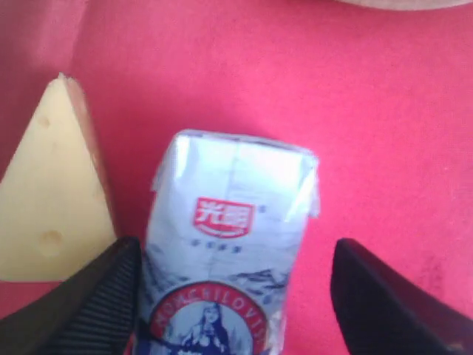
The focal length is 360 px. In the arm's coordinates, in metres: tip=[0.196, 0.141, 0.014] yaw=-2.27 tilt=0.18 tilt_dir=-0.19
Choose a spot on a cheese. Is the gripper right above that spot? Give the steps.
Cheese: at (56, 225)
Where the gripper would land: (239, 265)
Offset right in the image ≈ -0.062 m
Offset up in the image ≈ 0.010 m
Image right, in the arm's axes = (cos(yaw), sin(yaw)) = (cos(-2.27), sin(-2.27)) = (-0.644, -0.765)
Image up, in the arm's axes = (-sin(yaw), cos(yaw)) = (0.765, -0.644)
Move = offset right × image right + offset up × image up = -0.062 × (-0.644, -0.765) + 0.010 × (0.765, -0.644) = (0.048, 0.041) m
Target = tip + move = (0.196, 0.141) + (0.048, 0.041) = (0.244, 0.182) m
Length of the move = √(0.048² + 0.041²) = 0.063 m
Lined up (within 0.02 m)? 0.063 ≥ 0.02, so no
